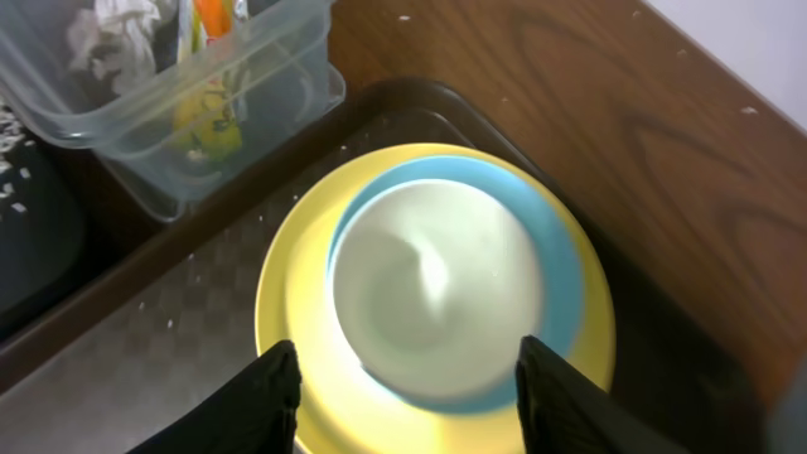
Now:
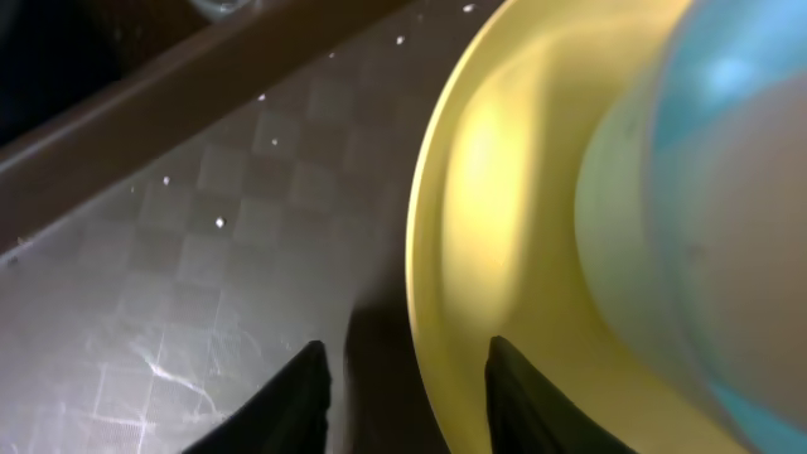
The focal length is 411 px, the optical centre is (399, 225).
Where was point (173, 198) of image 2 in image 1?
[145, 314]
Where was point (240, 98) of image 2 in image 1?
[179, 259]
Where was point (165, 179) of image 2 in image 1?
[141, 304]
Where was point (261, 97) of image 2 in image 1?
[191, 255]
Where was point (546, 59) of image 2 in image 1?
[334, 219]
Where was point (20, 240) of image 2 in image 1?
[65, 347]
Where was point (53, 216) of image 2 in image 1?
[82, 332]
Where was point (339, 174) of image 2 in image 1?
[233, 291]
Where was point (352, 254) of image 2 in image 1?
[241, 331]
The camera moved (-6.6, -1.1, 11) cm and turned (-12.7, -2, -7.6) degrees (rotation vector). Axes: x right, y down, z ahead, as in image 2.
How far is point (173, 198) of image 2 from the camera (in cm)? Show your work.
Match in image 1: (145, 314)
Lens distortion: small
With the camera's turn undone = (145, 314) rotated by (12.7, 2, 7.6) degrees = (164, 189)
Disparity in x = 164 - 173 = -9 px, too small to triangulate
Depth by eye ~ 10.9 cm
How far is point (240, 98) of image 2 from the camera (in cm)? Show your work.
Match in image 1: (179, 259)
Lens distortion: small
With the camera's turn undone = (179, 259) rotated by (12.7, 2, 7.6) degrees = (198, 139)
Disparity in x = 198 - 240 = -42 px
Pixels from centre = 198 - 399 = -201 px
Depth = (focal length * move right - pixels from centre * move ahead) / disparity = (411 * (-6.6) - (-201) * 11) / (-42) = (-2712.6 - (-2211)) / (-42) = -501.6 / (-42) = 11.9 cm
